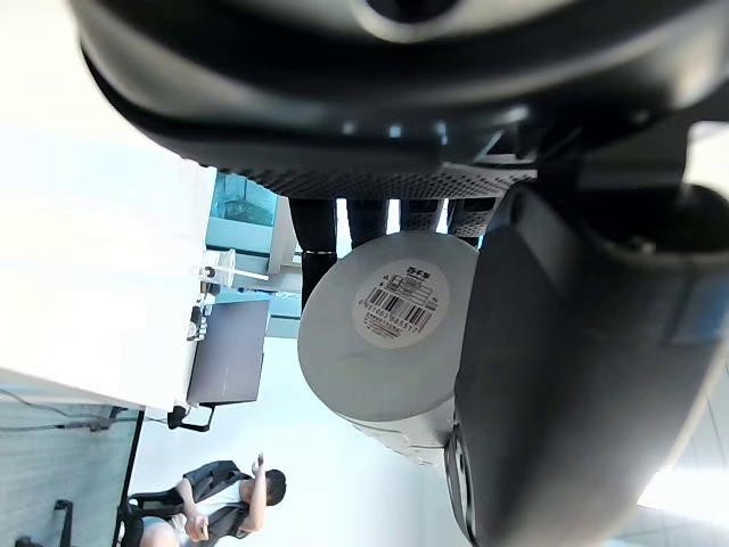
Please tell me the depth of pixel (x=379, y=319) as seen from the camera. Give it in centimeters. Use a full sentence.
Pixel (x=379, y=319) lies at roughly 9.6 centimetres from the camera.
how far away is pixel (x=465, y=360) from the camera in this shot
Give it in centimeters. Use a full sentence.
Relative to the camera, pixel (x=465, y=360) sits at a depth of 6.6 centimetres.
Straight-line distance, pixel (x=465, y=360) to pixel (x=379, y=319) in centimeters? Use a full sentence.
The distance of pixel (x=465, y=360) from pixel (x=379, y=319) is about 3.6 centimetres.
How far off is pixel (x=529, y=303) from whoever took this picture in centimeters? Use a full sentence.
The depth of pixel (x=529, y=303) is 4.7 centimetres.
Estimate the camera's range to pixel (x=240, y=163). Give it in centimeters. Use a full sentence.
Measured from the camera, pixel (x=240, y=163) is 6.2 centimetres away.
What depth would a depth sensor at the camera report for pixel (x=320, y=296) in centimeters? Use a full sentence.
In camera coordinates, pixel (x=320, y=296) has a depth of 11.0 centimetres.
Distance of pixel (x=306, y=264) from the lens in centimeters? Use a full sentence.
Measured from the camera, pixel (x=306, y=264) is 13.3 centimetres away.
